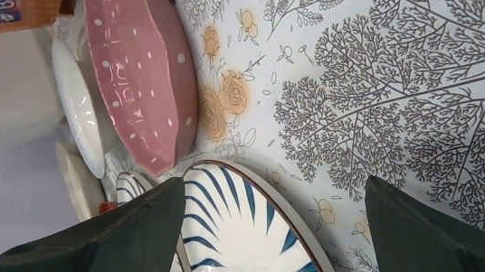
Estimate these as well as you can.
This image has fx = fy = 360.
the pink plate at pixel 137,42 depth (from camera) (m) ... 0.310
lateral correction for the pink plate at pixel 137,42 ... left
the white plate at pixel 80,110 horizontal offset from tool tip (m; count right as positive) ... -0.278
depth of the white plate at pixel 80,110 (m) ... 0.496
